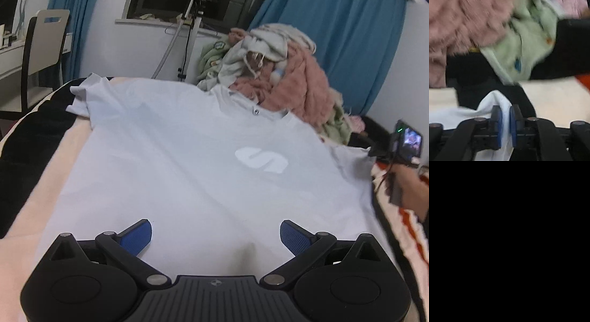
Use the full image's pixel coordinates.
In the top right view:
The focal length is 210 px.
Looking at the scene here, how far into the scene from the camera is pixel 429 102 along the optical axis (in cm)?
27.9

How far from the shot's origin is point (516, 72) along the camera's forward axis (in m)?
0.852

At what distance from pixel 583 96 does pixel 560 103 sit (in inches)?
1.98

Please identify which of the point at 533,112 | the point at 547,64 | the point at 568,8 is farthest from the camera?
the point at 568,8

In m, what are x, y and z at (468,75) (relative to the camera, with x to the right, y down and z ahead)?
(-0.157, -0.019, 0.793)

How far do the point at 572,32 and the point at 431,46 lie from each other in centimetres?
53.8

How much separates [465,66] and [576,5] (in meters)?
0.730

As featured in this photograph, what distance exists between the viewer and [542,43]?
87.1 centimetres

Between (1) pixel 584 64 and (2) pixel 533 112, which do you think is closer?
(2) pixel 533 112

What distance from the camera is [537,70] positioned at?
853 mm

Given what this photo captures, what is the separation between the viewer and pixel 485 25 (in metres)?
0.767

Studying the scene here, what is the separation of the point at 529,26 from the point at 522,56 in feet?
0.501

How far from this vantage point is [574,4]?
109.0 cm

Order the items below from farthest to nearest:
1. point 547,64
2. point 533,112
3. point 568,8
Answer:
1. point 568,8
2. point 547,64
3. point 533,112

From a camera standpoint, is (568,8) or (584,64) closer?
(584,64)

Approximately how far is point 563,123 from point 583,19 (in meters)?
0.713

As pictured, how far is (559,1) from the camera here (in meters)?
1.118

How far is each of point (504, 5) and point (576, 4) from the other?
0.531 metres

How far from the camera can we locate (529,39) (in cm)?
87.5

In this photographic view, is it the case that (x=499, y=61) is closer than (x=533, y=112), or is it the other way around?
(x=533, y=112)

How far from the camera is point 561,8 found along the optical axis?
0.991 metres

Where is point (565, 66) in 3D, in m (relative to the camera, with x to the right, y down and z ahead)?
(0.238, -0.057, 0.860)

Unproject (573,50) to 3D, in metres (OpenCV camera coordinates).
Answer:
(0.267, -0.122, 0.829)
